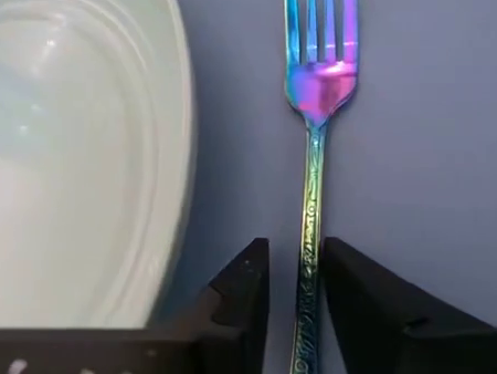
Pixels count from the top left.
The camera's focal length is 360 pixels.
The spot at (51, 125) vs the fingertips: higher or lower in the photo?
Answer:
Higher
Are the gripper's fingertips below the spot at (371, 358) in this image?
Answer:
No
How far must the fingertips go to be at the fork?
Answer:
59 mm
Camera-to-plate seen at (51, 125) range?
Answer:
155 mm
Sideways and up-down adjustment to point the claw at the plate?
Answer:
Left: 103 mm, up: 32 mm
